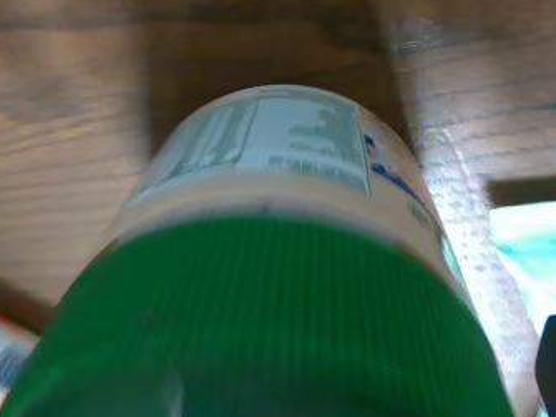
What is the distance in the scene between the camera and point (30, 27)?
4.70 inches

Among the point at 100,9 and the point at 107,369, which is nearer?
the point at 107,369

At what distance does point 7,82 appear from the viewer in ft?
0.413

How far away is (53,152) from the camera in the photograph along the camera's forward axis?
0.134 metres

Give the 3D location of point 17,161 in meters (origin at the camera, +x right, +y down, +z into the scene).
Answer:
(-0.068, -0.012, 0.136)

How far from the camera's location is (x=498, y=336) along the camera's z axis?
0.153 metres

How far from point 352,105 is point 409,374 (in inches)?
2.81

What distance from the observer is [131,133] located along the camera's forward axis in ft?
0.428

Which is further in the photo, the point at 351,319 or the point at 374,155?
the point at 374,155

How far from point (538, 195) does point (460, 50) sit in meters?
0.041

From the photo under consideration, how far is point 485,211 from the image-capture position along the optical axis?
135 mm

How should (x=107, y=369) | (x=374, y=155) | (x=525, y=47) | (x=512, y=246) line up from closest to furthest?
(x=107, y=369) → (x=374, y=155) → (x=525, y=47) → (x=512, y=246)

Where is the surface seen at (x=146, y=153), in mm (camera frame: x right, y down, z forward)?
(-33, -14, 133)

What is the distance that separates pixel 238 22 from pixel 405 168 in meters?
0.048

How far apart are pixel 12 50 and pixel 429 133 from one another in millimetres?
100

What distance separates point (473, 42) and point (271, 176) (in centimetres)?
6.8

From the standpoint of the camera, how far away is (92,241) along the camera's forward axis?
147 millimetres

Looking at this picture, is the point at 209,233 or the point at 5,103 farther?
the point at 5,103

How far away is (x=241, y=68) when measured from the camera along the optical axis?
0.121 meters

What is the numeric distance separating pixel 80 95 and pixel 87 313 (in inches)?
3.20

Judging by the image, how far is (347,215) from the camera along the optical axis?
71 mm

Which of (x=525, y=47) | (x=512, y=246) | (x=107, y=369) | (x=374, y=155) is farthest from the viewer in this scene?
(x=512, y=246)

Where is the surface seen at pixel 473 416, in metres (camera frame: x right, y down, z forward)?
(0.019, 0.020, 0.055)
